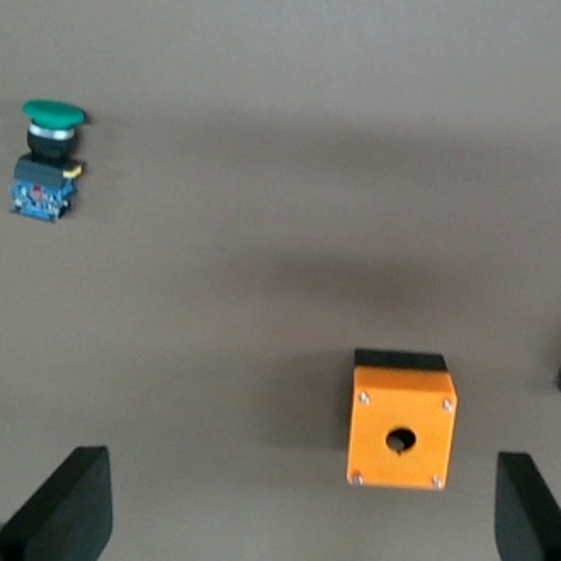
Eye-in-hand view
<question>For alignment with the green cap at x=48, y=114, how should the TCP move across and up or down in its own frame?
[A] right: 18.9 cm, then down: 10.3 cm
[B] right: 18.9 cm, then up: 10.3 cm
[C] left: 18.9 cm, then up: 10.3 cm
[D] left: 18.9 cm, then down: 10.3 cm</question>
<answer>C</answer>
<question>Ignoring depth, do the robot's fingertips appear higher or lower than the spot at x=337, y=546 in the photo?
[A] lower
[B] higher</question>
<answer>B</answer>
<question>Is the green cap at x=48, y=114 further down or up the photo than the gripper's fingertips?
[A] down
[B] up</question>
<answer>B</answer>
